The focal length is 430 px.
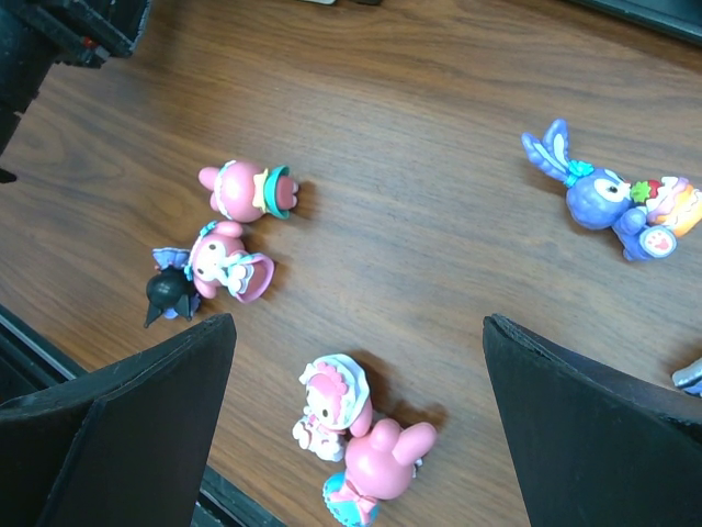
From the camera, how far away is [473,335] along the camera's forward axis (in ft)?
0.886

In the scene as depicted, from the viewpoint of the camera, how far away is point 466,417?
26.9cm

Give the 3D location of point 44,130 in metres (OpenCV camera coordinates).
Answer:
(-0.322, -0.143, 0.435)

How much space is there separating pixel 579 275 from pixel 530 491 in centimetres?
17.4

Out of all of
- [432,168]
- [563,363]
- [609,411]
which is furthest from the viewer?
[432,168]

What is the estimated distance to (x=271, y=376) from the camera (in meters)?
0.322

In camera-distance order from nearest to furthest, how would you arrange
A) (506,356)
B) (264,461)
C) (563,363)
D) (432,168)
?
(563,363) → (506,356) → (432,168) → (264,461)

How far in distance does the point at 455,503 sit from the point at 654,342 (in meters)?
0.151

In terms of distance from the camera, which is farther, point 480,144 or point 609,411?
point 480,144

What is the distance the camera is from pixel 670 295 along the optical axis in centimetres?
23.3

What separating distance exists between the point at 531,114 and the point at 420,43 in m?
0.092

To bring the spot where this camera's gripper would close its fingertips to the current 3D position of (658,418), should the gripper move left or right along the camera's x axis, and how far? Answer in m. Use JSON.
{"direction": "right", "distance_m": 0.044}

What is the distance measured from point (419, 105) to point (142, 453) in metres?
0.265

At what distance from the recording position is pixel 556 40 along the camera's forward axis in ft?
0.853

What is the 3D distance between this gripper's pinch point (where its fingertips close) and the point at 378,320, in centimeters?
14.6

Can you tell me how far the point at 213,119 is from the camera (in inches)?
13.97

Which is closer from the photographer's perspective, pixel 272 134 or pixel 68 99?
pixel 272 134

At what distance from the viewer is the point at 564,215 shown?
0.834 feet

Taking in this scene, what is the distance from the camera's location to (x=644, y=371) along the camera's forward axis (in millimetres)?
235

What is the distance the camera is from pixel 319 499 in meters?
0.303

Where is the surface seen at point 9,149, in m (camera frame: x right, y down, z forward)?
(-0.373, -0.128, 0.454)

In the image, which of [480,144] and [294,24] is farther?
[294,24]

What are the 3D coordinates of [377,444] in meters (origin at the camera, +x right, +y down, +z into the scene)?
(0.011, 0.102, 0.253)

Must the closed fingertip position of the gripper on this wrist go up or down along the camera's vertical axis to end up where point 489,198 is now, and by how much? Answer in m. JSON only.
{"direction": "up", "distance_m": 0.063}

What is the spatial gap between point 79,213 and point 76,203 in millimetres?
11

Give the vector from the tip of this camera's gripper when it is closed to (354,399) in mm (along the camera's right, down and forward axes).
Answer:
(-1, 59, 107)

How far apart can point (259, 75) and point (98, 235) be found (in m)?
0.213
